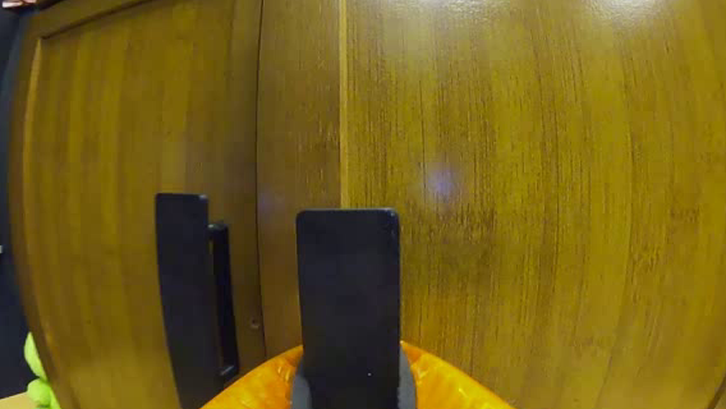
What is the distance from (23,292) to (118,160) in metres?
0.202

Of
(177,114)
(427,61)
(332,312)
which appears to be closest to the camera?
(332,312)

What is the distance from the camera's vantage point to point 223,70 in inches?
8.30

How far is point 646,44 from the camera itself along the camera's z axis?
14.8cm

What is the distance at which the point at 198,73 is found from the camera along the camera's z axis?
21.5 centimetres

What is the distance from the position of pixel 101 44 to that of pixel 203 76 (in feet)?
0.368

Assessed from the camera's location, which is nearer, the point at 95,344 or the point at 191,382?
the point at 191,382

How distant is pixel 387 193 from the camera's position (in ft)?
0.592

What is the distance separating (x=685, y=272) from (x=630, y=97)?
100 mm

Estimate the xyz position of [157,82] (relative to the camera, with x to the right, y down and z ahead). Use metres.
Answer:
(-0.129, -0.084, 0.223)

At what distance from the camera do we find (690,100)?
5.67 inches

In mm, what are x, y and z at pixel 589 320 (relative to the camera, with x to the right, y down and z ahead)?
(107, 65, 167)

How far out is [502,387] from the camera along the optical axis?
0.175 meters

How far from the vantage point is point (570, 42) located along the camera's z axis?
15.8 cm

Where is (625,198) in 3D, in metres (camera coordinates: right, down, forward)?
(0.120, 0.000, 0.160)

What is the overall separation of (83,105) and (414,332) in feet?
0.911

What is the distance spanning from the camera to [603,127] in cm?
15.9

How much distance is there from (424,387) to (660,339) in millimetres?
141

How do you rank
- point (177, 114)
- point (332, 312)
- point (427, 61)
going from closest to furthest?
point (332, 312)
point (427, 61)
point (177, 114)

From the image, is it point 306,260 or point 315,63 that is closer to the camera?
point 306,260

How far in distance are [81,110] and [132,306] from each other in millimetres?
164

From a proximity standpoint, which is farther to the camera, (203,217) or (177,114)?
(177,114)

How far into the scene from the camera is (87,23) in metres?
0.238
